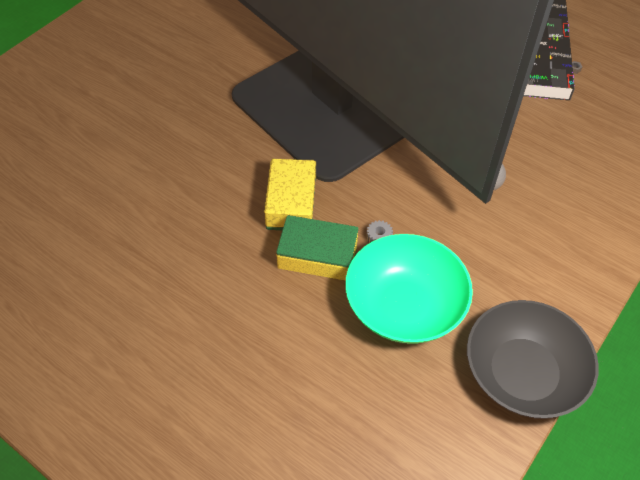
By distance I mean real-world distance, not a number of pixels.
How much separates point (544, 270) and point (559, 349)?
0.108 metres

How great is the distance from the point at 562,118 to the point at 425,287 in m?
0.347

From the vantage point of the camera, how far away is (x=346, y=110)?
1.011 meters

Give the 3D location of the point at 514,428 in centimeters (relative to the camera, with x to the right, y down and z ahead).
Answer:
(20.0, 19.4, 76.4)

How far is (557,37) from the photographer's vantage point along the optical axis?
1.082 metres

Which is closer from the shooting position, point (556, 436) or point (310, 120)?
point (310, 120)

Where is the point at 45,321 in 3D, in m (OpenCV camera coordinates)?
(-0.307, 0.091, 0.831)

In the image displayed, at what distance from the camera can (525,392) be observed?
782 mm

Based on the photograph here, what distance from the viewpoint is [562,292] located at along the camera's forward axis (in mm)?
858

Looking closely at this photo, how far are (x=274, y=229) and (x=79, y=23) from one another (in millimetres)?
494

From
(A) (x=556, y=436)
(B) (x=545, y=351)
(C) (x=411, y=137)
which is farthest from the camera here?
(A) (x=556, y=436)

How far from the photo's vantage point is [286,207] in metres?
0.880

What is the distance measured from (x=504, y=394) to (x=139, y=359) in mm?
391

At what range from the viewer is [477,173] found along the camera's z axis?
0.811m

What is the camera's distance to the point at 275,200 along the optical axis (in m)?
0.886

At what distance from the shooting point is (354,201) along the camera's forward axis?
36.72 inches
